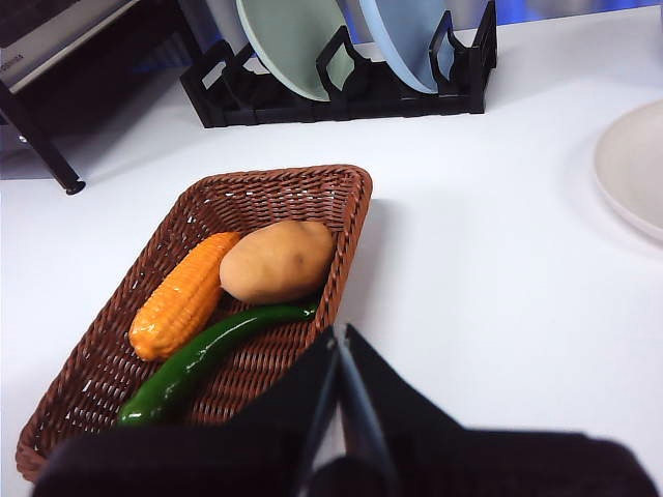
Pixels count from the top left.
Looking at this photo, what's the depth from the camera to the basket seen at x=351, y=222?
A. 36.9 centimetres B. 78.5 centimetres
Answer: A.
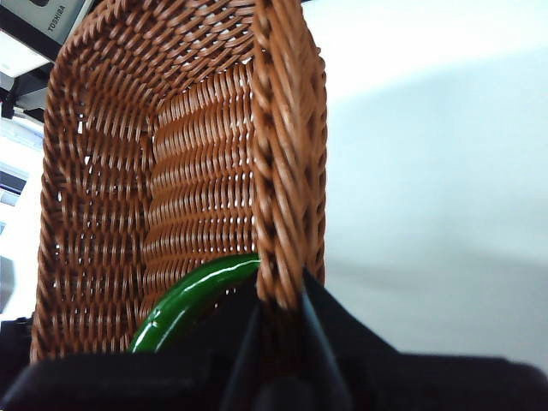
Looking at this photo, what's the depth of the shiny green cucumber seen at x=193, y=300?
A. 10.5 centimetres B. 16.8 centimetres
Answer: B.
